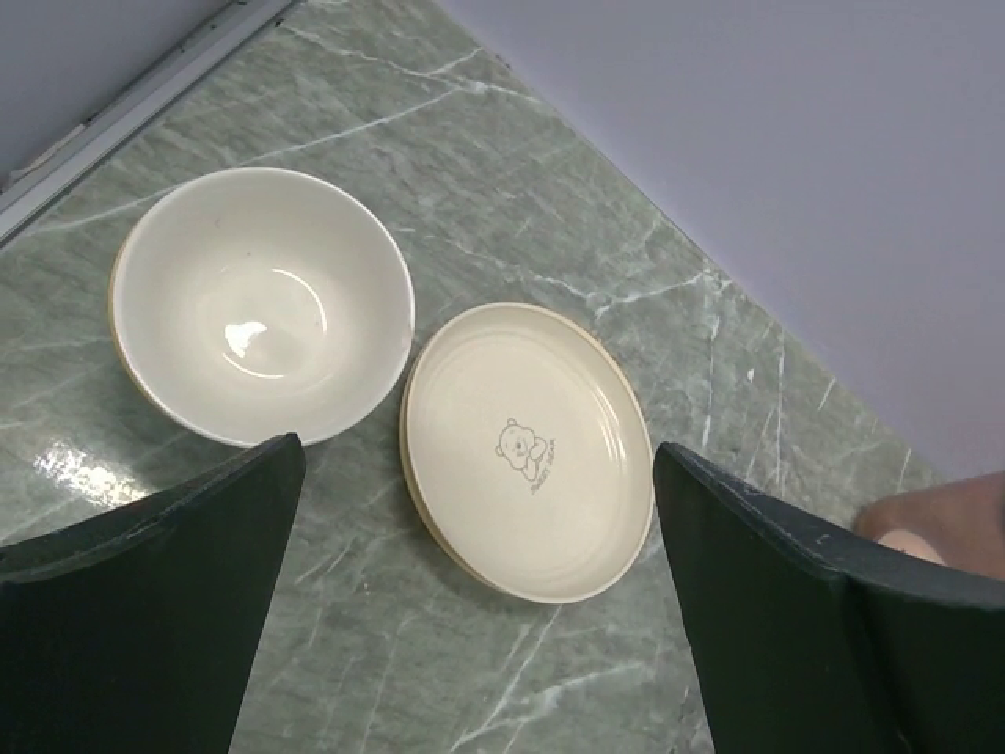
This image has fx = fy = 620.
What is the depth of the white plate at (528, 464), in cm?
41.3
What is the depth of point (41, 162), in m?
0.331
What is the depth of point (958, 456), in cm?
72.1
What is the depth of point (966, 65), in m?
0.431
